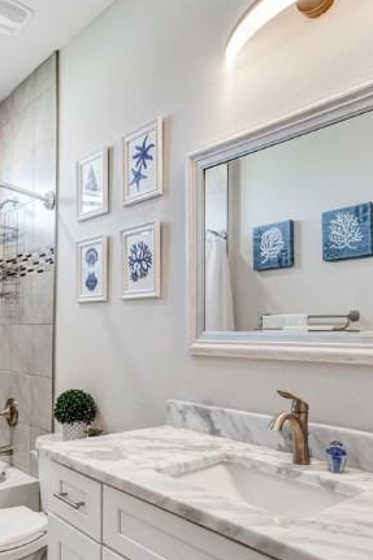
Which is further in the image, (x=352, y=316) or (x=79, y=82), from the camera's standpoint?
(x=79, y=82)

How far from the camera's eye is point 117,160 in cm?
207

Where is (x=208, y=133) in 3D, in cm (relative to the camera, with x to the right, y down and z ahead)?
(7, -50, 168)

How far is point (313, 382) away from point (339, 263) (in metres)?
0.33

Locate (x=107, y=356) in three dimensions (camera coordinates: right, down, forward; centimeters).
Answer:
(-35, 34, 202)

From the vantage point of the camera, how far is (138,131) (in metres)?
1.94

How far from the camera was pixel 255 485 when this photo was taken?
121 cm

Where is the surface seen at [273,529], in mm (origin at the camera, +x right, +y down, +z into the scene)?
(144, 417, 752)

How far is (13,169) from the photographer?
293 centimetres

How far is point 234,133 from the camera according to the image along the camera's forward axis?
1582 mm

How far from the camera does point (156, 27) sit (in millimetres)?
1953

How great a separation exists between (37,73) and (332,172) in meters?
2.09

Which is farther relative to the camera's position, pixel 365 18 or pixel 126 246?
pixel 126 246

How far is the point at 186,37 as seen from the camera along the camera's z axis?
1803mm

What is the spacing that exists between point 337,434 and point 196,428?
510mm

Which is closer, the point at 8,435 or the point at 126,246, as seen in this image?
the point at 126,246

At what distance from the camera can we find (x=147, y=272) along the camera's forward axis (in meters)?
1.83

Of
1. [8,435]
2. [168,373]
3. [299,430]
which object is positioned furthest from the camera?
[8,435]

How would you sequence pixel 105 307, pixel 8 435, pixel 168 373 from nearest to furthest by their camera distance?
pixel 168 373 < pixel 105 307 < pixel 8 435

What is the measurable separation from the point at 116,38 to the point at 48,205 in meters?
0.85

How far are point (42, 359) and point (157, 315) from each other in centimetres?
101

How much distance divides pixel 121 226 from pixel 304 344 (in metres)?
1.01

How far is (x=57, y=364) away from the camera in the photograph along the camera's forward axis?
7.75 feet
